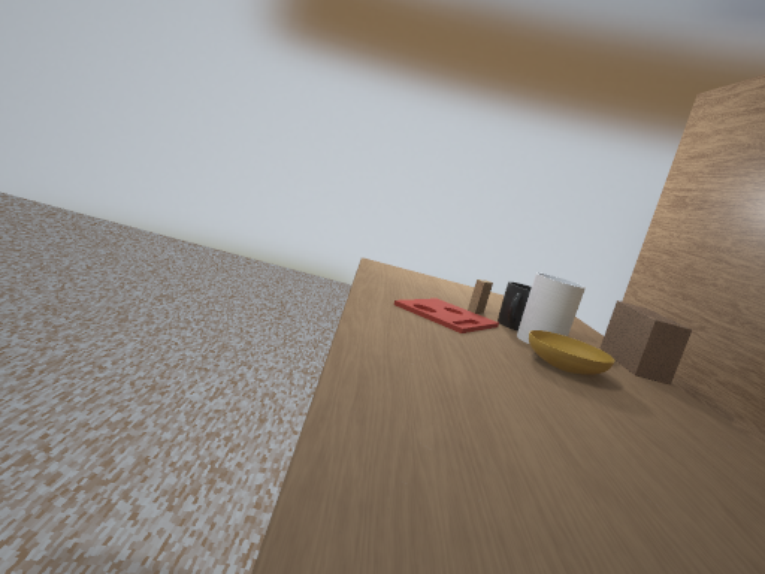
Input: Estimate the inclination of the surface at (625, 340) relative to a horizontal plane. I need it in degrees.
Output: 90
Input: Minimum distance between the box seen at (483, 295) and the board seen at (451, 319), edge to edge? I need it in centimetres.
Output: 4
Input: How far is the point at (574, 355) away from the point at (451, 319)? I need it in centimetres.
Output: 20
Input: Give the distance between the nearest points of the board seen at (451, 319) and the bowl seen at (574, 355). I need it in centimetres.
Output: 9
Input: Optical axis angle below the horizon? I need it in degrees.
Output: 11
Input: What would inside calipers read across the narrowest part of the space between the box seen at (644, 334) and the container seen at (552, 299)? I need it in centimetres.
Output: 11
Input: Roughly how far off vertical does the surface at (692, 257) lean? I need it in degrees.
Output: 0
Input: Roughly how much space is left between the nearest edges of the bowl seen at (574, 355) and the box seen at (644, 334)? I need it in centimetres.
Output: 10
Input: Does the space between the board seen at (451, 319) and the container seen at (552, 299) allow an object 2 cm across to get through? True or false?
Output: true
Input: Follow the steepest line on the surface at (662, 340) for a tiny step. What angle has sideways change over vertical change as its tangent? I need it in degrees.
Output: 0
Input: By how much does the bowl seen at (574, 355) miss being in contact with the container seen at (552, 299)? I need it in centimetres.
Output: 2
